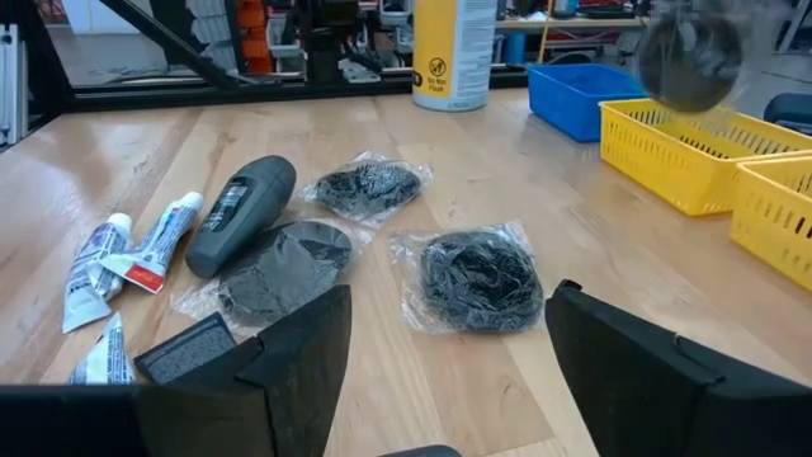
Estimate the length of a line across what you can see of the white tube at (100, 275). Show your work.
Real size ≈ 3.2 cm
Opposite edges: (71, 267), (122, 281)
Apparent size = sqrt((122 - 71)^2 + (281 - 267)^2) = 53 px
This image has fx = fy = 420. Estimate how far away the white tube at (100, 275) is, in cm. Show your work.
Depth = focal length * real size / apparent size = 420 * 3.2 / 53 = 25.4 cm
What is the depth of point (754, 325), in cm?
23.3
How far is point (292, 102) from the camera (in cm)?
60.2
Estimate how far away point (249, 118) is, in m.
0.541
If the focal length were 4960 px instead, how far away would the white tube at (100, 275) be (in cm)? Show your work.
Depth = focal length * real size / apparent size = 4960 * 3.2 / 53 = 299.5 cm
